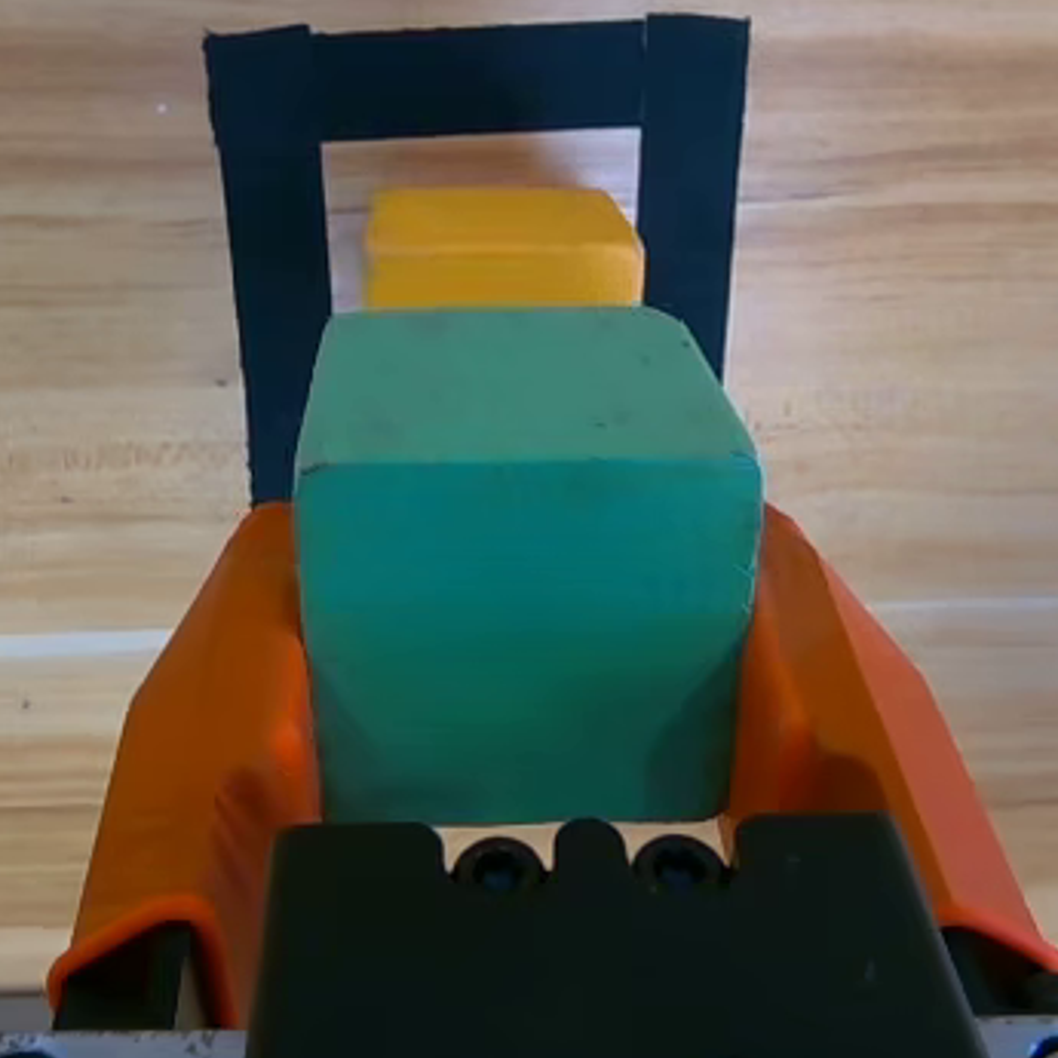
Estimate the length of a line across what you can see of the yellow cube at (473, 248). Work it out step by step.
Actual size ≈ 3.7 cm
Endpoints: (366, 248), (639, 248)
Size in the image = 639 − 366 = 273 px
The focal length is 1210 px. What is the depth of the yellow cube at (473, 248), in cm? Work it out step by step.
Distance from the camera = focal length × actual size / size in the image = 1210 × 3.7 / 273 = 16.4 cm
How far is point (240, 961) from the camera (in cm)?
9.1
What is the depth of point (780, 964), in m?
0.07
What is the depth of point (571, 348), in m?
0.12
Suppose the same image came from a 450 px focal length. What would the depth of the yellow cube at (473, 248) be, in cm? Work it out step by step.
Distance from the camera = focal length × actual size / size in the image = 450 × 3.7 / 273 = 6.1 cm
